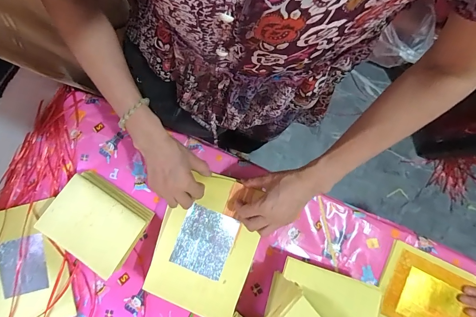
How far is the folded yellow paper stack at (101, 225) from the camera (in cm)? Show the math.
Edges: (57, 195), (132, 250)
True span ≈ 17.9 cm
Apparent span = √((132 − 57)² + (250 − 195)²) = 93 px
Focal length ≈ 290 px
Depth = focal length × true span ÷ apparent span = 290 × 17.9 ÷ 93 = 55.8 cm
